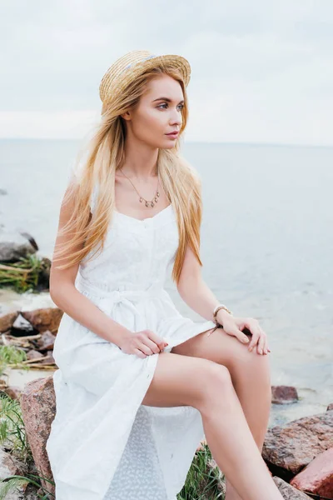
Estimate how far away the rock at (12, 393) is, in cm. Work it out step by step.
Edges: (1, 389), (20, 394)
Physical size ~ 13.5 cm
Size in the image = sqrt((20 - 1)**2 + (394 - 389)**2) = 20 px
Focal length ~ 670 px
Depth = focal length * physical size / size in the image = 670 * 13.5 / 20 = 452.2 cm
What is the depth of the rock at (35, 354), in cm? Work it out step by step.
Edges: (26, 356), (43, 354)
Physical size ~ 14.1 cm
Size in the image = sqrt((43 - 26)**2 + (356 - 354)**2) = 17 px
Depth = focal length * physical size / size in the image = 670 * 14.1 / 17 = 555.7 cm
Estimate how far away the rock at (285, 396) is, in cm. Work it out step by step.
Edges: (271, 394), (298, 394)
Physical size ~ 23.1 cm
Size in the image = 298 - 271 = 27 px
Depth = focal length * physical size / size in the image = 670 * 23.1 / 27 = 573.2 cm
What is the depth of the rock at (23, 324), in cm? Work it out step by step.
Edges: (10, 330), (34, 330)
Physical size ~ 21.8 cm
Size in the image = 34 - 10 = 24 px
Depth = focal length * physical size / size in the image = 670 * 21.8 / 24 = 608.6 cm
